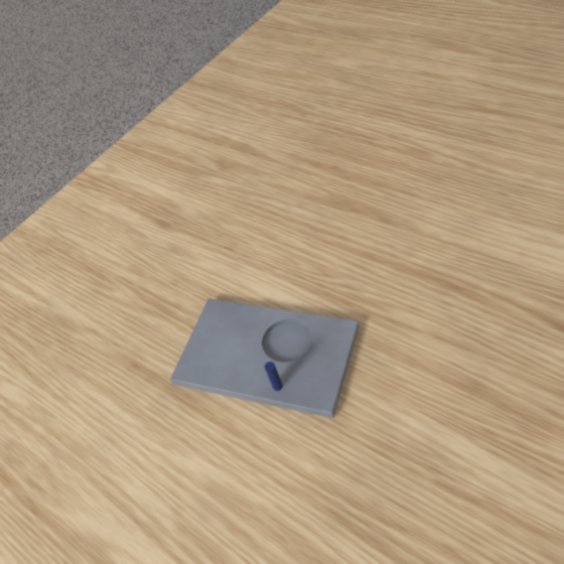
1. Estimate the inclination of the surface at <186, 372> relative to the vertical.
90°.
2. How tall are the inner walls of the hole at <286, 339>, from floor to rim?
5 mm.
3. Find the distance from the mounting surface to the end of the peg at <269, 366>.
28 mm.
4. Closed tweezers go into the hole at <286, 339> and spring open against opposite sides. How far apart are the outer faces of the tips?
38 mm.
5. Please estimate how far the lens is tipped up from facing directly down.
40°.
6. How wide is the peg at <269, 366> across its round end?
7 mm.
